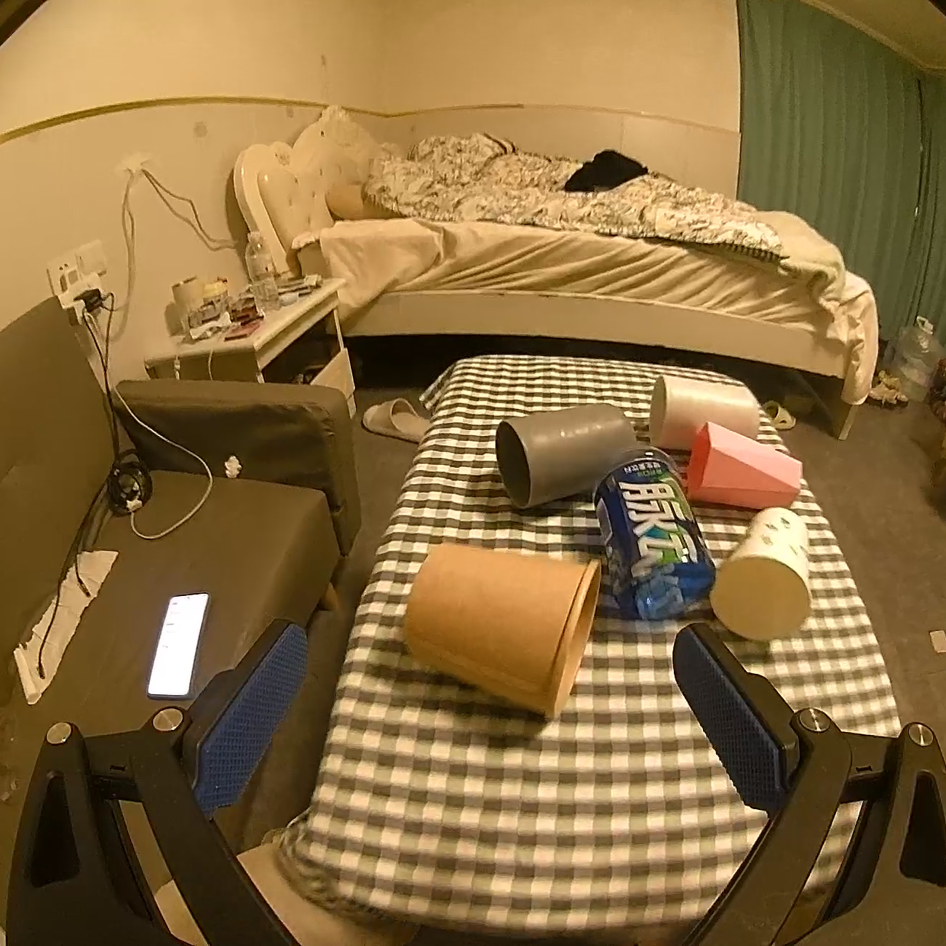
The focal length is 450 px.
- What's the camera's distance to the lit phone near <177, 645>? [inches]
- 18.4 inches.
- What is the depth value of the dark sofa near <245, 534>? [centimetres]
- 62.9 centimetres.
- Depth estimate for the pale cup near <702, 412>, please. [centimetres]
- 37.2 centimetres.
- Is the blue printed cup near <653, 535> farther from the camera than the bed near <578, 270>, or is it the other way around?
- The bed.
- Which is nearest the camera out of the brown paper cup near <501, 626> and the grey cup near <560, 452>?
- The brown paper cup.
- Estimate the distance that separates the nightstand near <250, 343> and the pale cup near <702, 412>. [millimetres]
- 871 millimetres.
